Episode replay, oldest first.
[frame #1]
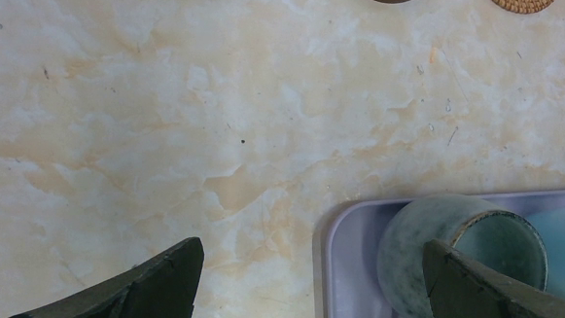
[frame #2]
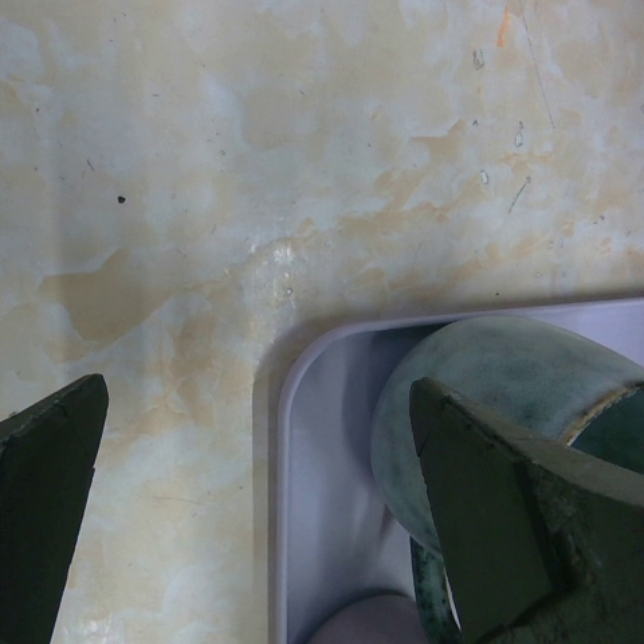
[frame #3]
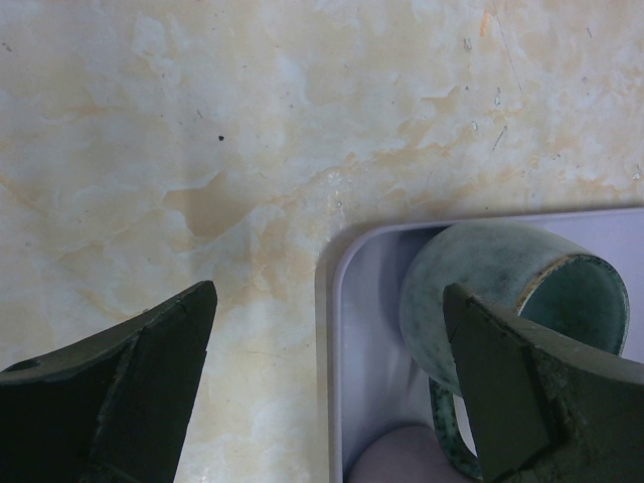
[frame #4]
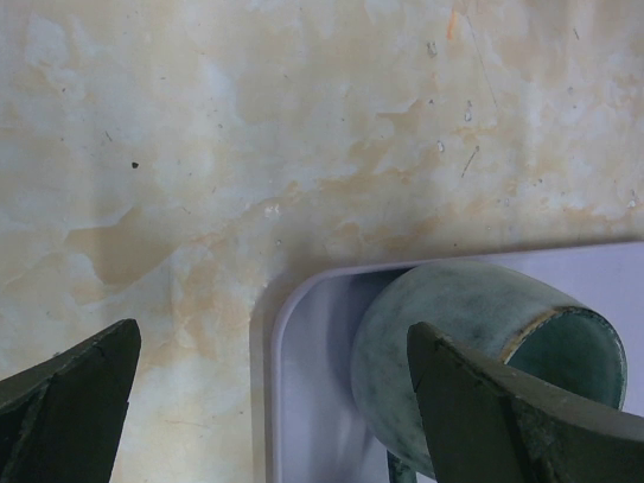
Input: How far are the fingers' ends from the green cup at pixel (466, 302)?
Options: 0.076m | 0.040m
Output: 0.076m
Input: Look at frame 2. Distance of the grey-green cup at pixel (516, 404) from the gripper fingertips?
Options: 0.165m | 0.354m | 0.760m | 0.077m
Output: 0.077m
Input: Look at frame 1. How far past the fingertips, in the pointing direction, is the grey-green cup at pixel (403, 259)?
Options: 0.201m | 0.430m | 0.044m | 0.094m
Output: 0.044m
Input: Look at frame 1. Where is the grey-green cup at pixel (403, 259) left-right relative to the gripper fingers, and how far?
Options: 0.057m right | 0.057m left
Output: 0.057m right
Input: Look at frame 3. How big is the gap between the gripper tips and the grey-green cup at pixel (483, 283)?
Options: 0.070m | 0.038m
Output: 0.070m
